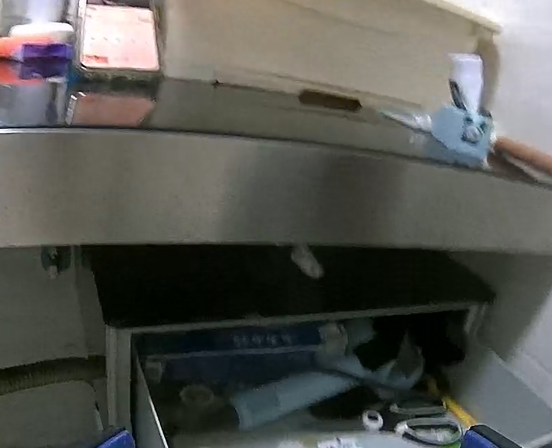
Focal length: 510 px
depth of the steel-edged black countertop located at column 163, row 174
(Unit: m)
0.295
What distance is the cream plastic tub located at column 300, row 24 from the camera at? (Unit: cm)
50.9
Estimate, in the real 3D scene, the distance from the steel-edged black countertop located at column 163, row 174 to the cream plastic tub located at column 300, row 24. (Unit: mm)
293
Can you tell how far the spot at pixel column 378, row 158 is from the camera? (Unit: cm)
35.2
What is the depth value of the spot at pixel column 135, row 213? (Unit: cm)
29.7
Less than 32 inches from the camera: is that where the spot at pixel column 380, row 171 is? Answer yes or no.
yes
